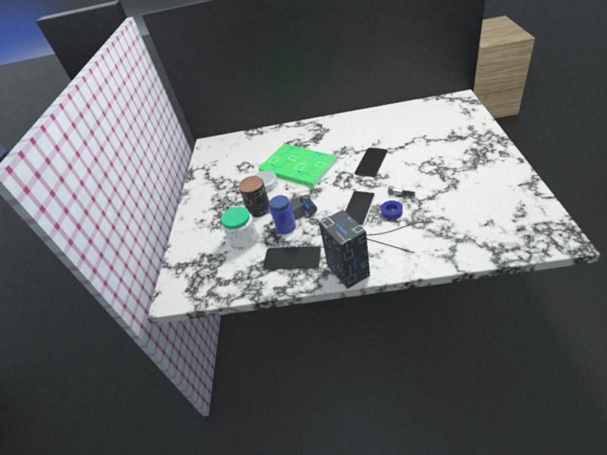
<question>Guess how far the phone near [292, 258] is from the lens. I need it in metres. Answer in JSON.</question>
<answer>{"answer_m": 1.062}</answer>
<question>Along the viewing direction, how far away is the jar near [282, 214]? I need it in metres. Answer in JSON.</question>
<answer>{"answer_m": 1.084}</answer>
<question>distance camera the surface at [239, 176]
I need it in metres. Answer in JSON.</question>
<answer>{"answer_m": 1.390}</answer>
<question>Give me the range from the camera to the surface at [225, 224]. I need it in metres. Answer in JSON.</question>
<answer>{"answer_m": 1.069}</answer>
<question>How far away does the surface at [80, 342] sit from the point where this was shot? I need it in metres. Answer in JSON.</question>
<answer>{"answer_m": 1.760}</answer>
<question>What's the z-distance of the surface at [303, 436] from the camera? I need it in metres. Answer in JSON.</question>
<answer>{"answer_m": 1.323}</answer>
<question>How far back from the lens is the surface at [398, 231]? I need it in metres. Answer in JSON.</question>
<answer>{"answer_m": 1.075}</answer>
